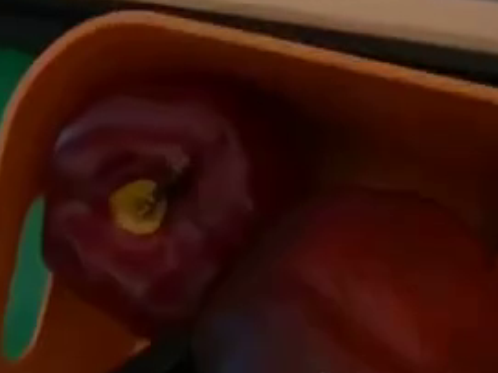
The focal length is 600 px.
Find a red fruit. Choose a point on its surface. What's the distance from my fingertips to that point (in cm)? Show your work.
Where the fingertips would meet: at (365, 353), depth ≈ 10.9 cm
Red fruit: at (173, 179), depth ≈ 13.6 cm
Ahead = object depth - fingertip depth = 13.6 - 10.9 = 2.7 cm
Right of the fingertips ≈ -4.1 cm
Down from the fingertips ≈ -3.5 cm
Distance = √(ahead² + right² + down²) = √(2.7² + (-4.1)² + (-3.5)²) = 6.0 cm
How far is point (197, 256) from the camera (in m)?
0.13
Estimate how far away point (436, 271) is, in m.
0.09
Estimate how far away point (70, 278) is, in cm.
14.2
